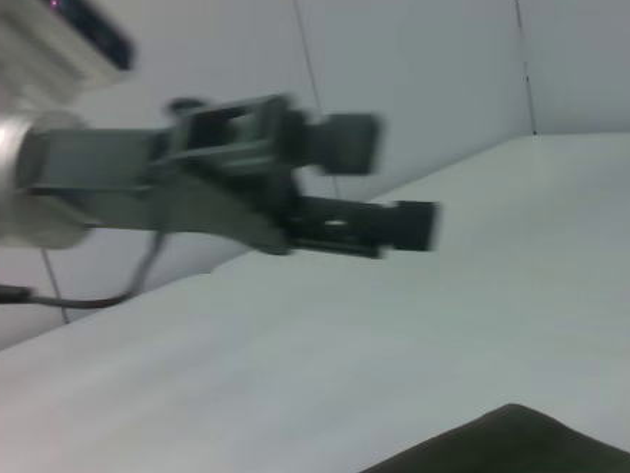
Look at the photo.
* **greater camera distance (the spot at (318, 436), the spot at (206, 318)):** The spot at (206, 318)
